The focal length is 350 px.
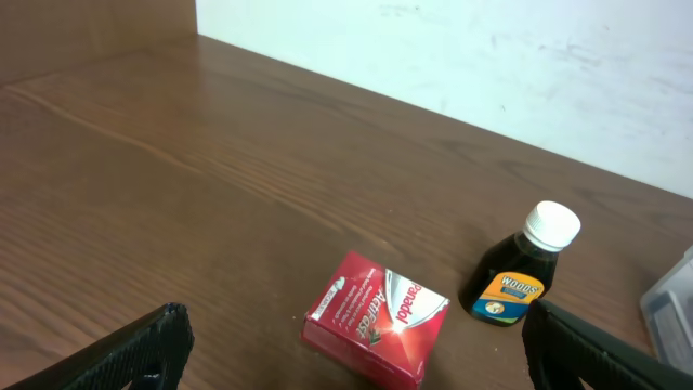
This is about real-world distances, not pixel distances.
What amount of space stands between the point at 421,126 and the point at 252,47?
362 mm

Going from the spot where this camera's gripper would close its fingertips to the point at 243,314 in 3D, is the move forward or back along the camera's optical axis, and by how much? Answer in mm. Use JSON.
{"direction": "forward", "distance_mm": 165}

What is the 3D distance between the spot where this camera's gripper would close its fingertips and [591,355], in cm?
5.5

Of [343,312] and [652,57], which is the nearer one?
[343,312]

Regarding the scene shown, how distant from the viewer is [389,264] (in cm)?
32.4

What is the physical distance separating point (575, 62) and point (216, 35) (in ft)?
2.047

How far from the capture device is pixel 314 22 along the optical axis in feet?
1.960

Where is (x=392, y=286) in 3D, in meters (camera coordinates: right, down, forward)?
(0.032, 0.068, 0.263)

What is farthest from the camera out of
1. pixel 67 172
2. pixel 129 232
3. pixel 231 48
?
pixel 231 48

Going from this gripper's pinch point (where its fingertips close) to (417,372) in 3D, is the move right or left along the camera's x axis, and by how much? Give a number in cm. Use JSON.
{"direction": "right", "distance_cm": 4.4}

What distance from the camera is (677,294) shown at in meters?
0.307

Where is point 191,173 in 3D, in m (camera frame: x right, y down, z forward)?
(-0.167, -0.023, 0.369)

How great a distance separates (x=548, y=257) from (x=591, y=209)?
28.4cm

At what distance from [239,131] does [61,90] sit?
0.237 m

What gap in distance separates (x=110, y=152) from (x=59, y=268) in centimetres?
15.6

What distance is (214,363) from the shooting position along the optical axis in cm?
23.0

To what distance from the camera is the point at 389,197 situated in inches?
15.73

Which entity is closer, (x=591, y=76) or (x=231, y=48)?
(x=591, y=76)

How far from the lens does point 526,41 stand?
1.651 feet

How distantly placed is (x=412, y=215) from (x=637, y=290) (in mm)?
241

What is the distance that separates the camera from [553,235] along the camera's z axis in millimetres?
231

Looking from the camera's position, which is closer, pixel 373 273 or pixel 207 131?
pixel 373 273

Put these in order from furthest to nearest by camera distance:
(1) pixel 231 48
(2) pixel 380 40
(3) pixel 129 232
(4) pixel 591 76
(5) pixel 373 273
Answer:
(1) pixel 231 48, (2) pixel 380 40, (4) pixel 591 76, (3) pixel 129 232, (5) pixel 373 273

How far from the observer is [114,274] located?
0.264 metres

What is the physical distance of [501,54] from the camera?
1.716 feet

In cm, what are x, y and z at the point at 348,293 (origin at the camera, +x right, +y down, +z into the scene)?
(-0.1, 6.9, 25.2)

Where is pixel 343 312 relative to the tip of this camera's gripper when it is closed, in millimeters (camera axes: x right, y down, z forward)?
(-3, 46, 145)
